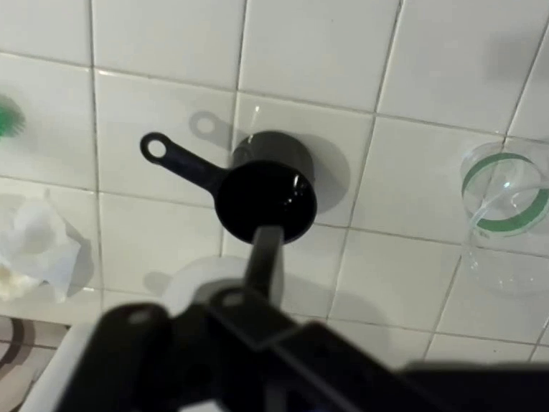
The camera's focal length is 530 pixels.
The handle seen at (190, 164) and the spot at pixel (466, 43) are 22cm apart.
Relative to the camera, the handle seen at (190, 164) sits at a depth of 38cm.
Comparing the spot at pixel (544, 72) with the spot at pixel (49, 339), the object at greater depth is the spot at pixel (49, 339).
The spot at pixel (44, 382) is at a depth of 41cm.
The spot at pixel (401, 357) lies at roughly 55cm from the camera.
From the camera's viewpoint, the closer of the spot at pixel (466, 43) and the spot at pixel (141, 133) is the spot at pixel (466, 43).
Along the camera's viewing axis, the spot at pixel (271, 156) is 39cm out.
The spot at pixel (401, 357) and the spot at pixel (44, 382) sit about 34cm from each other.
